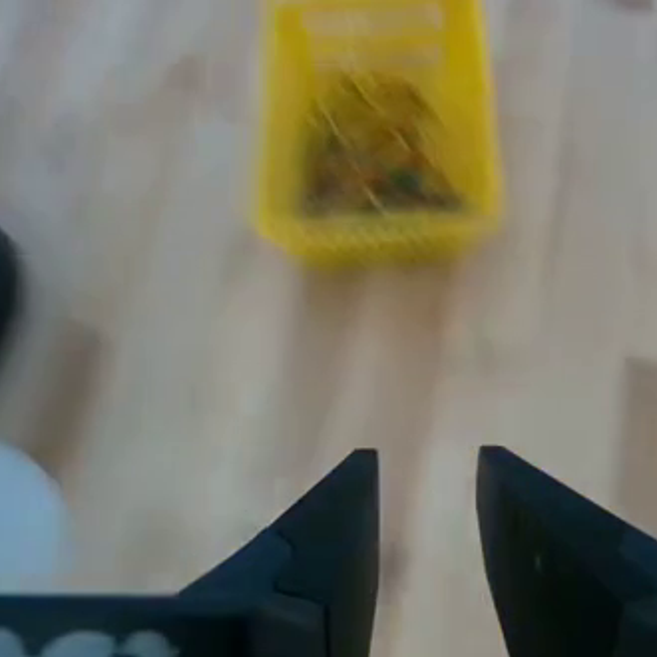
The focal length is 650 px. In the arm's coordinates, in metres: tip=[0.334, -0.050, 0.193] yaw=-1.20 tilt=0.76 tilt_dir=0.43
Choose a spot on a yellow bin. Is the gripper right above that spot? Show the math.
Yellow bin: at (407, 42)
Where the gripper would land: (424, 582)
Error right in the picture ≈ 0.000 m
Error up in the picture ≈ 0.287 m
Picture right, in the arm's axes = (cos(yaw), sin(yaw)) = (cos(-1.20), sin(-1.20)) = (0.362, -0.932)
Picture up, in the arm's axes = (-sin(yaw), cos(yaw)) = (0.932, 0.362)
Move = error right · picture right + error up · picture up = 0.000 · (0.362, -0.932) + 0.287 · (0.932, 0.362) = (0.267, 0.104) m
New position = tip + move = (0.334, -0.050) + (0.267, 0.104) = (0.601, 0.054) m
Length of the move = √(0.267² + 0.104²) = 0.287 m
Lined up (within 0.02 m)? 0.287 ≥ 0.02, so no
